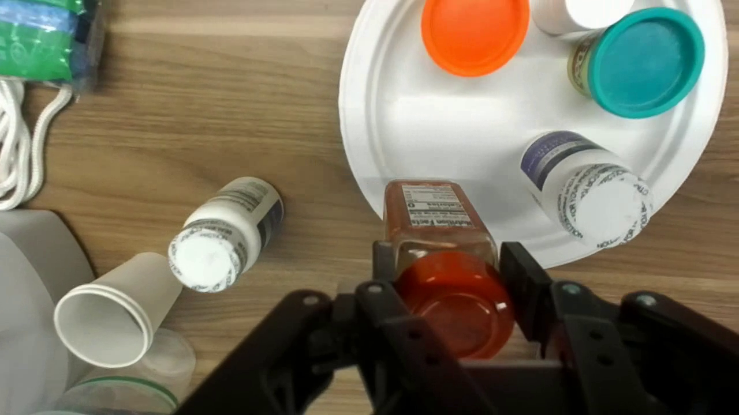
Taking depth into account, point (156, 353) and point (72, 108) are 19.2 cm apart.
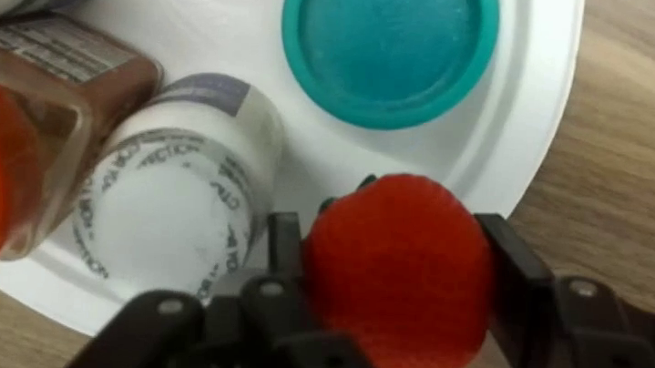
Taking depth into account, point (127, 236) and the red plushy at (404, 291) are 5.9 cm apart.
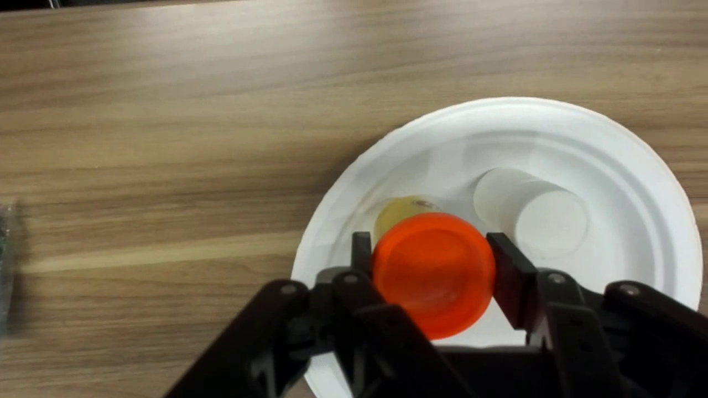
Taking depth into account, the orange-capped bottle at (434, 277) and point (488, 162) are 7.7 cm apart.
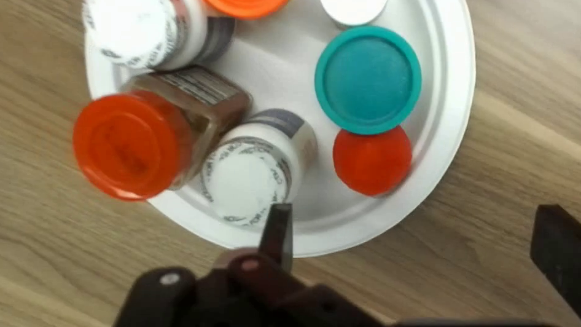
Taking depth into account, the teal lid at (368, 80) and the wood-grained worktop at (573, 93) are 12.9 cm apart.
